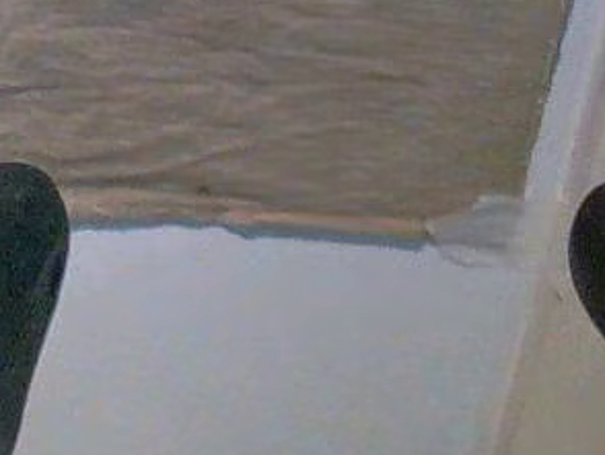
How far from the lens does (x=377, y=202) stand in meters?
0.38

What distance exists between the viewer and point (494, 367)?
17.98 inches

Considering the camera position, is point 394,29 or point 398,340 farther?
point 398,340

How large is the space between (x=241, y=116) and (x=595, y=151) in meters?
0.15

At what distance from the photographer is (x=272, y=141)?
0.35 meters

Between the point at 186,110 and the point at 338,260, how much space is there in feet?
0.37

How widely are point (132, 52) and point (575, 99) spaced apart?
0.18 metres

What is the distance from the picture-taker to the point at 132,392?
48.5cm

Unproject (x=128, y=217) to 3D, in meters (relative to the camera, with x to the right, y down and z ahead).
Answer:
(-0.083, -0.006, 0.394)

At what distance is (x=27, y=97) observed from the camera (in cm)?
34.2

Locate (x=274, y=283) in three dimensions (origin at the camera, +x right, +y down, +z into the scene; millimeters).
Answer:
(-14, 27, 421)

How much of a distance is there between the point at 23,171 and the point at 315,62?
0.24 metres

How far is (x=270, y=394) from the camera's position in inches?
18.89

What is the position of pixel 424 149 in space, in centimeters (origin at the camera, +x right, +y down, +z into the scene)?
(5.2, -3.4, 35.3)

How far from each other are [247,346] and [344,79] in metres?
0.18

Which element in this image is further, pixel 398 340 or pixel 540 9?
pixel 398 340

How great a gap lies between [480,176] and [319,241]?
3.28 inches

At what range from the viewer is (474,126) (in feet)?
1.13

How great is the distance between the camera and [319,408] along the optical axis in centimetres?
48.6

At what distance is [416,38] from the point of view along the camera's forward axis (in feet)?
1.03
